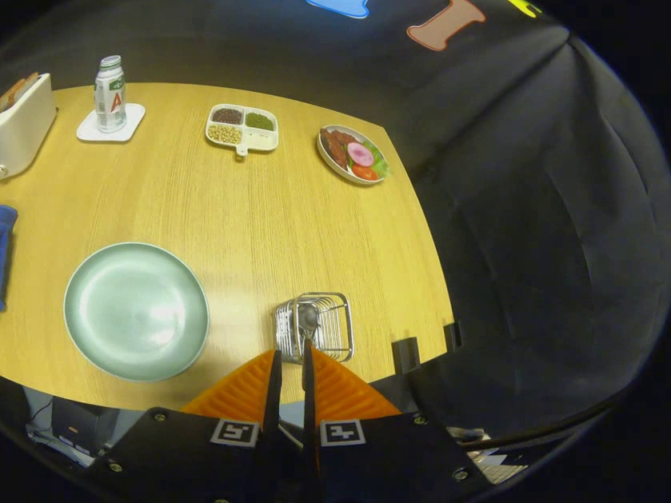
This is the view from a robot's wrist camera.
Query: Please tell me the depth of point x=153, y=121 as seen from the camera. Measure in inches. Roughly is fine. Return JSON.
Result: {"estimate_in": 15}
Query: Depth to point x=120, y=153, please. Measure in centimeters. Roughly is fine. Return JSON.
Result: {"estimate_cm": 31}
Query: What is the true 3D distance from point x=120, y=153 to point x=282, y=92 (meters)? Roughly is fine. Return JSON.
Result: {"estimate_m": 0.50}
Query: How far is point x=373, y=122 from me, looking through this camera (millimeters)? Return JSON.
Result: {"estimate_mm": 813}
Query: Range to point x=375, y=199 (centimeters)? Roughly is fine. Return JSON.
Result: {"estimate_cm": 62}
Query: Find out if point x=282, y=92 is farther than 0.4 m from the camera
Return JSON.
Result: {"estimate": true}
